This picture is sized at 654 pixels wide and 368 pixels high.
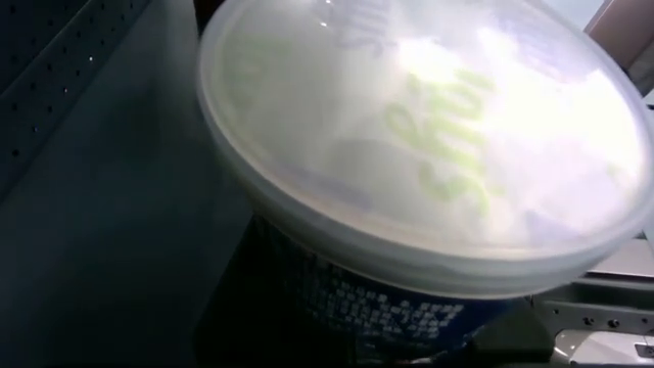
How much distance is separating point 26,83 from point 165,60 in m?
0.124

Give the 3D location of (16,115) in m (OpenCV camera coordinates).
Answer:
(-0.238, -0.059, 0.255)

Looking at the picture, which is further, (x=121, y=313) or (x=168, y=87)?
(x=168, y=87)

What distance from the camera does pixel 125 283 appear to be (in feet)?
0.709

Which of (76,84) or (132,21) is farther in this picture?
(132,21)

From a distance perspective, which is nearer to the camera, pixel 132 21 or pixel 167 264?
pixel 167 264

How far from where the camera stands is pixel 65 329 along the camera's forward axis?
7.91 inches

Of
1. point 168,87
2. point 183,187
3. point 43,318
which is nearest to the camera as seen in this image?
point 43,318

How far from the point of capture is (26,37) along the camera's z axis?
0.853 feet

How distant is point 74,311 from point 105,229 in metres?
0.056

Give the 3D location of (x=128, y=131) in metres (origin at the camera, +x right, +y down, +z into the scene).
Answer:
(-0.174, -0.053, 0.292)

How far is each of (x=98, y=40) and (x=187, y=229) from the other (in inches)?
9.80

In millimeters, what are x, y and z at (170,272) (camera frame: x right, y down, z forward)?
(-105, 54, 223)

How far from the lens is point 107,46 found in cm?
35.4

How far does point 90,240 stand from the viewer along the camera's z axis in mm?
231

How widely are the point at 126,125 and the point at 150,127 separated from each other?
2.3cm

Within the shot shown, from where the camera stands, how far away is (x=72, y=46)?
1.004 ft

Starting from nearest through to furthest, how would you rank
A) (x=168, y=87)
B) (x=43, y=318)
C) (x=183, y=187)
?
(x=43, y=318) < (x=183, y=187) < (x=168, y=87)

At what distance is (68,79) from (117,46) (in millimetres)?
84

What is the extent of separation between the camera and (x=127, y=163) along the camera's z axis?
10.66 inches

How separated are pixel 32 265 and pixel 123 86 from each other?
0.612 feet

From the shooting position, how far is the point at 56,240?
0.229 meters

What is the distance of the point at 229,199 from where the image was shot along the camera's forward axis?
0.255 m
